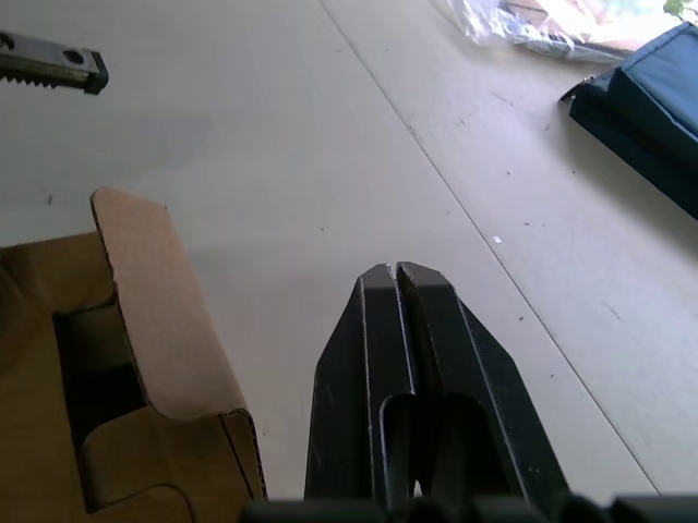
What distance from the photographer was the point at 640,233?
29.4 centimetres

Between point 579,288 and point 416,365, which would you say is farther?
point 579,288

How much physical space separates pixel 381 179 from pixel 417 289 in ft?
0.653

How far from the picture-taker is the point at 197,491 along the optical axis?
9.7cm

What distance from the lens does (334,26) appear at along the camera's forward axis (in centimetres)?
36.2

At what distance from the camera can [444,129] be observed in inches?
12.26

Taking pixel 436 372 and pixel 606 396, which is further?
pixel 606 396

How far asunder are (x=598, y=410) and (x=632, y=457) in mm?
23

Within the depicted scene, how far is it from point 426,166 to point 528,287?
0.333 feet

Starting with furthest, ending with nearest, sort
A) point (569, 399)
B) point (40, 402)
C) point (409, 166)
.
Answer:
point (409, 166)
point (569, 399)
point (40, 402)

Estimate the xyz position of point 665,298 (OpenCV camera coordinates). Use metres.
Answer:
(0.197, 0.022, 0.261)

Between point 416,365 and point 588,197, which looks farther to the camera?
point 588,197

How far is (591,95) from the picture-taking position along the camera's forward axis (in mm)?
336

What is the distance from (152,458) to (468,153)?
27.2cm

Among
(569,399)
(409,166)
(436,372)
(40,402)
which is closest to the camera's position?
(436,372)

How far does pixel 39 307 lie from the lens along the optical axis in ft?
0.379

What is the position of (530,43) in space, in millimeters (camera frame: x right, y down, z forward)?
(176, -211, 405)

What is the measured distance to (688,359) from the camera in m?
0.235

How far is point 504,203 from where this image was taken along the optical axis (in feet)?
0.916

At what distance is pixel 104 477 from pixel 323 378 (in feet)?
0.214

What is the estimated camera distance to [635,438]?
19.8cm

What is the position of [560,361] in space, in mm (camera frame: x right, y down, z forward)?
(107, 50, 215)

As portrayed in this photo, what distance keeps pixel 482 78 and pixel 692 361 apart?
10.40 inches
